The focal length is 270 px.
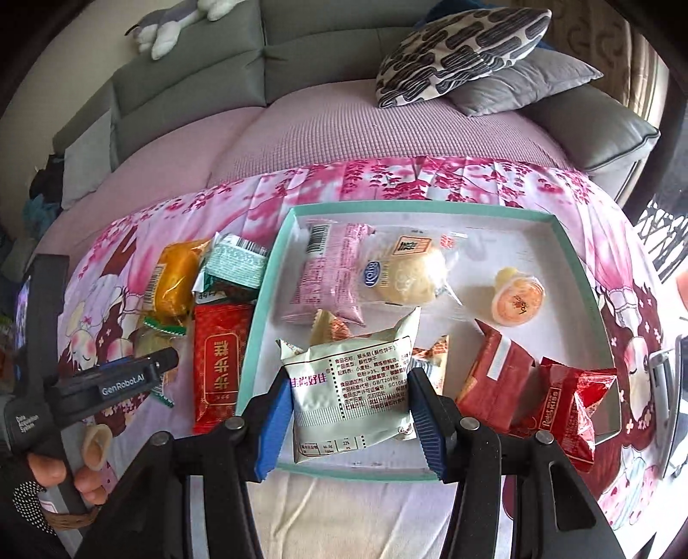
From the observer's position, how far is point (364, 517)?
0.14 meters

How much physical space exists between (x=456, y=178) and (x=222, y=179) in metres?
0.40

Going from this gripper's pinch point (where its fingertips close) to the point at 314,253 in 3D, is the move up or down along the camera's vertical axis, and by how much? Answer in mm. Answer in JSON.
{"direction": "up", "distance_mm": 76}

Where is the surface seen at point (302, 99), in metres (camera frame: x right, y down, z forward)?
(-0.125, -0.546, 0.545)

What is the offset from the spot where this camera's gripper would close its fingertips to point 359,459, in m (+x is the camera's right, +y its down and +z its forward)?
(0.006, 0.071, 0.031)

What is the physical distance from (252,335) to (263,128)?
0.51 meters

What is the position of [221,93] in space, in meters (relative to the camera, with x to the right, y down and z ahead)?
(-0.448, -0.739, 0.631)

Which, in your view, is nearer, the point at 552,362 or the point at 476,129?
the point at 552,362

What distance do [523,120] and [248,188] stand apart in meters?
0.57

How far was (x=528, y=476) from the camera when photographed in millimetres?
53

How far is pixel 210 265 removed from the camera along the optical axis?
197 mm

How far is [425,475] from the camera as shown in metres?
0.14

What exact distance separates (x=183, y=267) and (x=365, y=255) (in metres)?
0.18

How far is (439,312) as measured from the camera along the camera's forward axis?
20.7 cm

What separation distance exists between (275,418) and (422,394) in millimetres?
55

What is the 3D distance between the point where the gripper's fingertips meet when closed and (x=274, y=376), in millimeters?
92

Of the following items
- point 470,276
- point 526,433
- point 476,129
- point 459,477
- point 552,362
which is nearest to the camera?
point 459,477

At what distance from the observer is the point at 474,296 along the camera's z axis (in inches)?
8.26

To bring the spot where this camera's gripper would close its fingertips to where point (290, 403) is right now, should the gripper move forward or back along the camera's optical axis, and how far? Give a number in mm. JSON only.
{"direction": "back", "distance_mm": 22}

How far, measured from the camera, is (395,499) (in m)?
0.14

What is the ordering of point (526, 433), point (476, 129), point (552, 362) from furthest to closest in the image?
point (476, 129) → point (552, 362) → point (526, 433)

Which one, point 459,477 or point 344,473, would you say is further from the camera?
point 344,473

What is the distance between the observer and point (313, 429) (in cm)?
10.8

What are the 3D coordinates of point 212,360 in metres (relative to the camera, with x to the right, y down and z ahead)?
(-0.113, 0.047, 0.195)

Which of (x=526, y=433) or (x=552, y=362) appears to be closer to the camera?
(x=526, y=433)

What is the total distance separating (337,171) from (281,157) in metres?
0.13

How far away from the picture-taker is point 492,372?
0.15 metres
